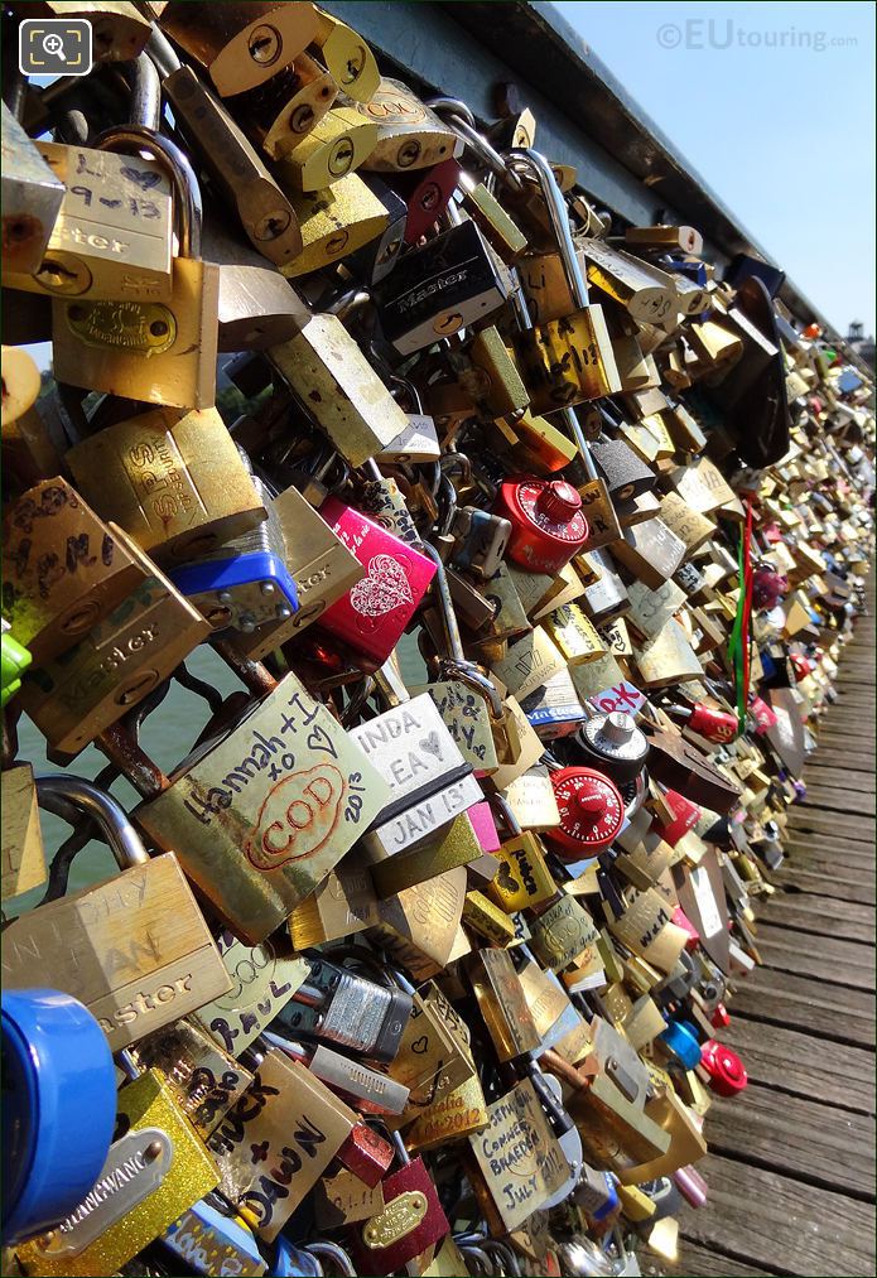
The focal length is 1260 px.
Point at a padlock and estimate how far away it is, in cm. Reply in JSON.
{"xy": [263, 806], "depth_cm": 33.3}
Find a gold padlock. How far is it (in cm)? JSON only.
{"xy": [114, 660], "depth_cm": 29.6}
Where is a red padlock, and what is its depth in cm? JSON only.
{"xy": [543, 521], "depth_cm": 50.9}
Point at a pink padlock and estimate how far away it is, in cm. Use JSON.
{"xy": [379, 586], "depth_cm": 39.2}
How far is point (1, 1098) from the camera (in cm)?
24.9
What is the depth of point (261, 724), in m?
0.338
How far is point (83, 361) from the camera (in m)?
0.302
